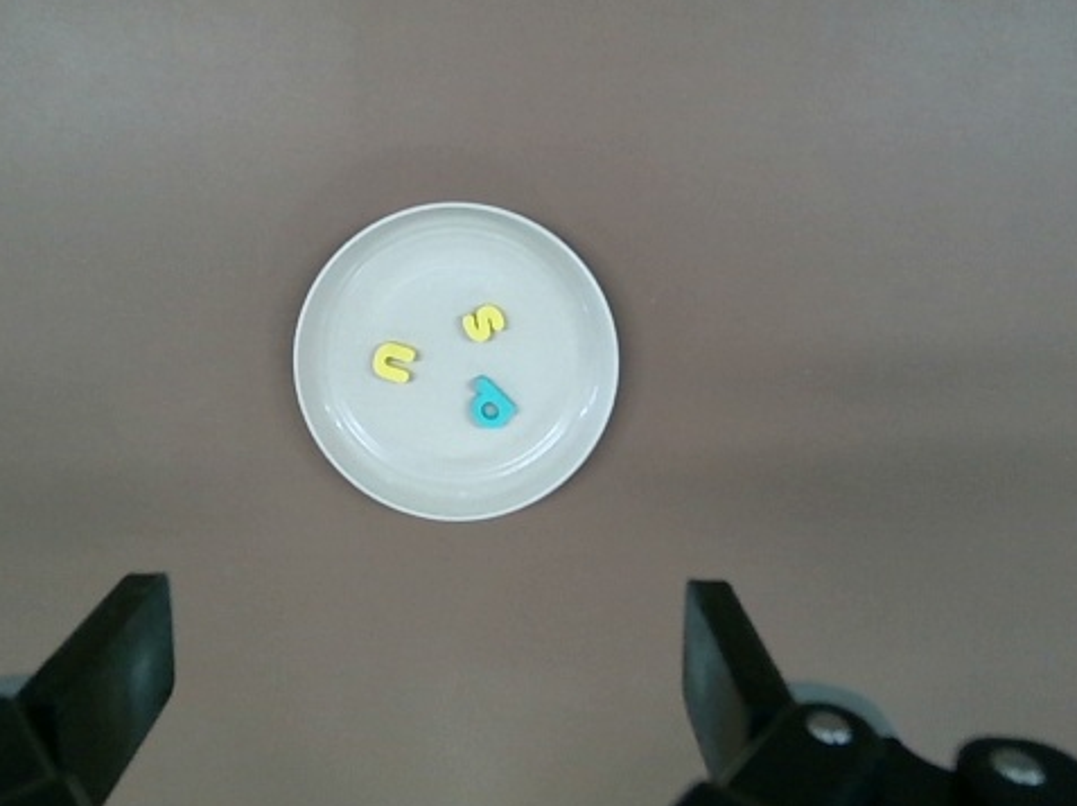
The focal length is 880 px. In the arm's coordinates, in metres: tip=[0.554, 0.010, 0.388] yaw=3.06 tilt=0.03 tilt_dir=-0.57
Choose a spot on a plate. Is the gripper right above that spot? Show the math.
Plate: pixel (454, 351)
Spot straight below the gripper: (487, 315)
Gap right in the picture ≈ -0.021 m
Gap up in the picture ≈ -0.023 m
Picture right, in the arm's axes = (cos(yaw), sin(yaw)) = (cos(3.06), sin(3.06)) = (-0.997, 0.082)
Picture up, in the arm's axes = (-sin(yaw), cos(yaw)) = (-0.082, -0.997)
Move = gap right × picture right + gap up × picture up = -0.021 × (-0.997, 0.082) + (-0.023) × (-0.082, -0.997) = (0.023, 0.021) m
Goal = tip + move = (0.554, 0.010) + (0.023, 0.021) = (0.577, 0.031) m
Distance to move = √(0.023² + 0.021²) = 0.031 m
Lined up (within 0.02 m)? 0.031 ≥ 0.02, so no
